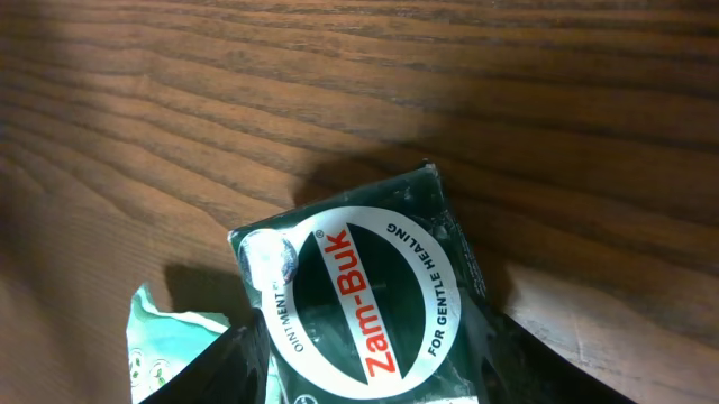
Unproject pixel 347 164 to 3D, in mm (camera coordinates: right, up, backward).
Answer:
(-3, 13, -127)

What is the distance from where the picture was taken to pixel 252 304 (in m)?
0.103

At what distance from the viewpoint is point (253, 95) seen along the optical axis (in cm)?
14.0

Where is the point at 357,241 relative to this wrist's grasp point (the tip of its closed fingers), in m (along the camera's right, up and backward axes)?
(0.001, 0.024, -0.001)

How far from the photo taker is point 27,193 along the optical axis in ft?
0.715

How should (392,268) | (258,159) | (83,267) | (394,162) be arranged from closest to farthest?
(392,268) < (394,162) < (258,159) < (83,267)

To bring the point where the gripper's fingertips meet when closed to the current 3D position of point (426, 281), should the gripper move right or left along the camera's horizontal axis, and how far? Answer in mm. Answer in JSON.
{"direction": "right", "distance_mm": 18}

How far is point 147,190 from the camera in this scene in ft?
0.566

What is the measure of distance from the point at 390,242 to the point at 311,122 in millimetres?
59

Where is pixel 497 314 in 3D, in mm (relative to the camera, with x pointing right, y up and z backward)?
(32, -26, -82)

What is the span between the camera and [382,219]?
0.312 feet

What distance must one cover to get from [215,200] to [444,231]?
0.340ft

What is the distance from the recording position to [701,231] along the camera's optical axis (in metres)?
0.090

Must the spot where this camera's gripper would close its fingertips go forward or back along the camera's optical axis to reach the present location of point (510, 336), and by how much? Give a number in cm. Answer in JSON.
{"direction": "back", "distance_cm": 2.2}

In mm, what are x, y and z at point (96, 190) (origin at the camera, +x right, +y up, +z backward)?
(-137, 5, -190)

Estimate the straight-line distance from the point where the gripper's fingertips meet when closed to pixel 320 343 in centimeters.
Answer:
1.0

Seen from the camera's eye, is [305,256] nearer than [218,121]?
Yes

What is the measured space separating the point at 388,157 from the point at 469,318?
56 mm

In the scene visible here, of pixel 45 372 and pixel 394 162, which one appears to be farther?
pixel 45 372

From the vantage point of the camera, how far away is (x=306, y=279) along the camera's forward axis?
0.098 metres

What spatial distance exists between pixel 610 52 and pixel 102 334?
0.863ft

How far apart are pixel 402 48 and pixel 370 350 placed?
0.295ft

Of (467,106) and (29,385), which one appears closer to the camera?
(467,106)

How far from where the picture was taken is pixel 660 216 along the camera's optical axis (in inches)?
3.66

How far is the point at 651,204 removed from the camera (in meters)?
0.093

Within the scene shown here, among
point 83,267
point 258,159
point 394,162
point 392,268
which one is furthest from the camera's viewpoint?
point 83,267
